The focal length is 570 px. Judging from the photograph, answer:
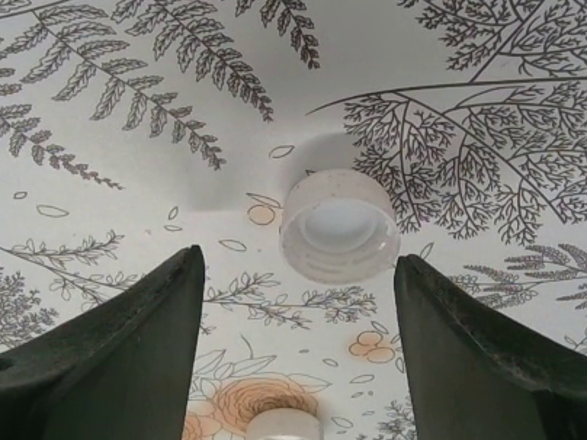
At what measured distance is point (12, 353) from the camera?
0.271 feet

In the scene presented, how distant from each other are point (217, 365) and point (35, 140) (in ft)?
0.325

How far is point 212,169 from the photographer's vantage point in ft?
0.496

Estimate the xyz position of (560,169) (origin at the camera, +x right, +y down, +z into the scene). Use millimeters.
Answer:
(71, -13, 149)

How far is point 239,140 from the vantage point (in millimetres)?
145

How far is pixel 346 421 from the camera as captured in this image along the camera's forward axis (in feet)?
0.735

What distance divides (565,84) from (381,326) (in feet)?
0.310

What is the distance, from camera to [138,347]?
9.3 cm

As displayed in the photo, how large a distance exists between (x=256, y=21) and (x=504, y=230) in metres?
0.091

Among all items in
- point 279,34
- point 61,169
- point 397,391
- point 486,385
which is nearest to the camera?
point 486,385

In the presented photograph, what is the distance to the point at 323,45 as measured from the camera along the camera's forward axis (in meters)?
0.129

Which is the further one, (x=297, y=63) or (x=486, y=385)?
(x=297, y=63)

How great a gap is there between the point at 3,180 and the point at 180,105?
2.19 inches

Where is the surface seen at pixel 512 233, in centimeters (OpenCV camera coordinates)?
(6.3, 0.4, 16.3)

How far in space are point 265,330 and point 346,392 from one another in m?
0.044

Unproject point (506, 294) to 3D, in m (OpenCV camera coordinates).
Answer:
(0.067, 0.023, 0.179)

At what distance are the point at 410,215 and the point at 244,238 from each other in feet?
0.157

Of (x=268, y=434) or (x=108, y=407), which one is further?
(x=268, y=434)

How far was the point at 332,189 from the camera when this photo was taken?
0.145 m

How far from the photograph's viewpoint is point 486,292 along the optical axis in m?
0.179

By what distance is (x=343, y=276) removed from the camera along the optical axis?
0.157 metres

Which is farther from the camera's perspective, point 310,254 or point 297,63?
point 310,254

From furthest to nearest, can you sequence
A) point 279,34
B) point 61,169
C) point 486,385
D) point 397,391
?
point 397,391 > point 61,169 > point 279,34 > point 486,385
